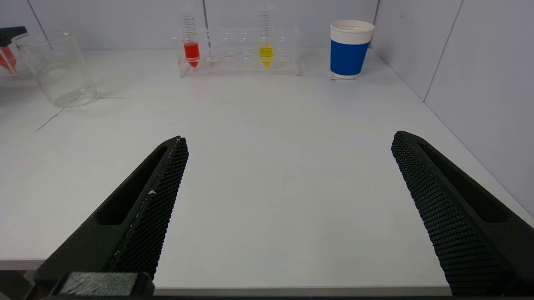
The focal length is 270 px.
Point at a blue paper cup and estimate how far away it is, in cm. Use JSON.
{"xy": [351, 32], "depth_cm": 45.5}
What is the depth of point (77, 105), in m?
0.44
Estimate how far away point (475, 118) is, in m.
0.33
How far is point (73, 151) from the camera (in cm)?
34.8
